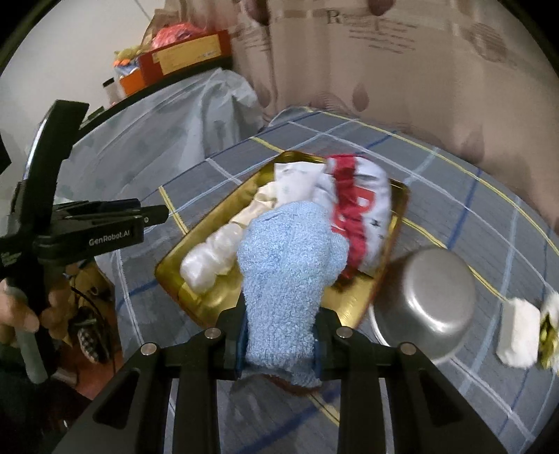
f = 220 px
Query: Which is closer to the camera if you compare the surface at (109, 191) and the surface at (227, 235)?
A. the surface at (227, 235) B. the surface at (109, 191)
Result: A. the surface at (227, 235)
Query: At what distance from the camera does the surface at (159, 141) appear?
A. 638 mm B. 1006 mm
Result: A. 638 mm
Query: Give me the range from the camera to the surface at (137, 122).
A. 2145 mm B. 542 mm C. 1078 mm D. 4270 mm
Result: B. 542 mm
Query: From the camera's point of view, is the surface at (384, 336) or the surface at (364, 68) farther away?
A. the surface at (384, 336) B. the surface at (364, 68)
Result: B. the surface at (364, 68)
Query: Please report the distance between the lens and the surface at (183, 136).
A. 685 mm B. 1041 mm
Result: A. 685 mm
